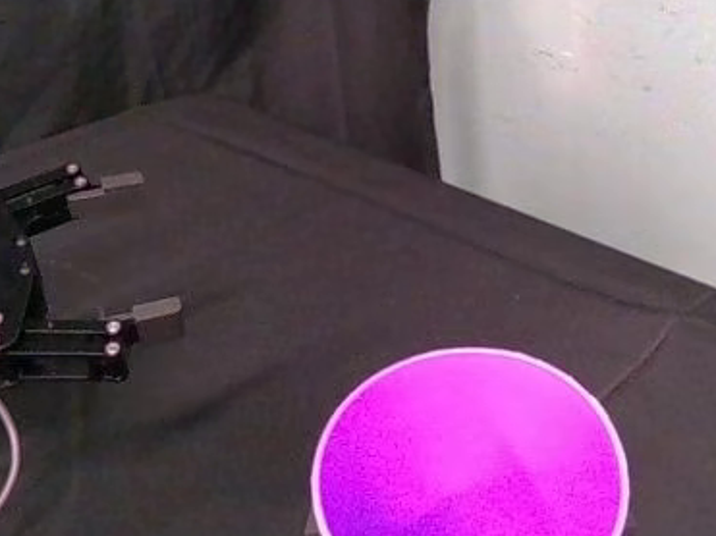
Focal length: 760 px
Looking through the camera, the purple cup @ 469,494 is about 18.0 cm away.
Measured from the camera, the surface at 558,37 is 75.8 cm away.
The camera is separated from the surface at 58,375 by 30.1 cm.
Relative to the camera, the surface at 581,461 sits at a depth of 16.2 cm.
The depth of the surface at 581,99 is 76.6 cm.
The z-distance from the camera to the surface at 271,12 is 79.9 cm.
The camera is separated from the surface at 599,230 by 82.2 cm.
